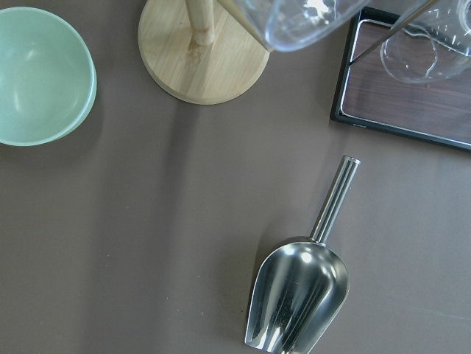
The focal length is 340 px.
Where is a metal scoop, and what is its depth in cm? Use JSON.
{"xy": [297, 294], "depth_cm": 37.3}
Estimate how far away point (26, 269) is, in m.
0.38
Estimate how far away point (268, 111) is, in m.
0.40
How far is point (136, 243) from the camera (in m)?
0.39
